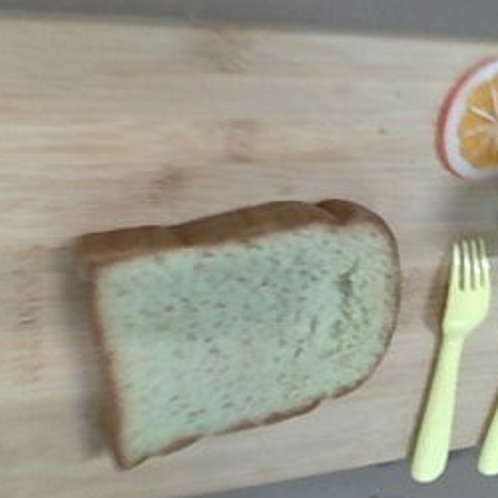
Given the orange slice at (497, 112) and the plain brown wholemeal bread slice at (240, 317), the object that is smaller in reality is the orange slice.
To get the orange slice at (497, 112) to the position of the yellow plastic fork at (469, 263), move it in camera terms 0.001 meters left, 0.070 meters down and 0.035 meters forward.
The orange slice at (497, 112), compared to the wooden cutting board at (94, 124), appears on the right side in the image.
